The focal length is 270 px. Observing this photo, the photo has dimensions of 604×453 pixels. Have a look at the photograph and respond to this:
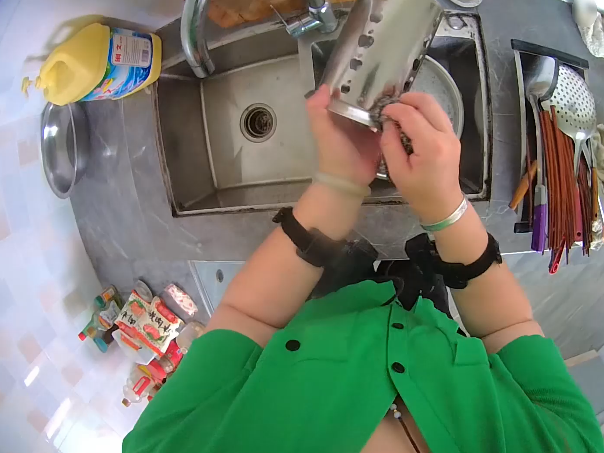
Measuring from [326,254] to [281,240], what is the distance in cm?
5.2

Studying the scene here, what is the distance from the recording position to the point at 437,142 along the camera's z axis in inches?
7.57

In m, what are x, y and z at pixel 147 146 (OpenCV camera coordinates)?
(-0.398, -0.199, 0.576)

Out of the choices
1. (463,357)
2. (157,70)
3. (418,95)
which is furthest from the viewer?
(157,70)

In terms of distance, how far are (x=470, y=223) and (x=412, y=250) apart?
0.087 meters

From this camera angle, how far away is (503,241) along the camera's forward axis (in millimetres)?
444

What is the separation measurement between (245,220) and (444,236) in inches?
16.86

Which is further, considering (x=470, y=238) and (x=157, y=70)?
(x=157, y=70)

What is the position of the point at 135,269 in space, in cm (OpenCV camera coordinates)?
(-56.2, 14.0, 76.3)

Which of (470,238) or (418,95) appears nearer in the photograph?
(418,95)

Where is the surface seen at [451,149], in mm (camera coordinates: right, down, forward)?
(125, -66, 195)

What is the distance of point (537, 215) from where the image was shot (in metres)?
0.328

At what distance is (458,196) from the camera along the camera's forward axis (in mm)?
227

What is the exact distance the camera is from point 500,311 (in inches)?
9.49

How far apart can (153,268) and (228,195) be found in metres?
0.331

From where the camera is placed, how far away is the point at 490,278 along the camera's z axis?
23.7cm

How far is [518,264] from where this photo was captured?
1.215 metres

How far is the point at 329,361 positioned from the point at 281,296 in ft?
0.366

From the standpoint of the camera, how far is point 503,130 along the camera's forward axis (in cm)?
36.8

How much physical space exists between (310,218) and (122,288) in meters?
0.933

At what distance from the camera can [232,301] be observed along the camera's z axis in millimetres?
309

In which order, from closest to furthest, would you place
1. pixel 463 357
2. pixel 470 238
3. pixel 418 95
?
pixel 463 357
pixel 418 95
pixel 470 238
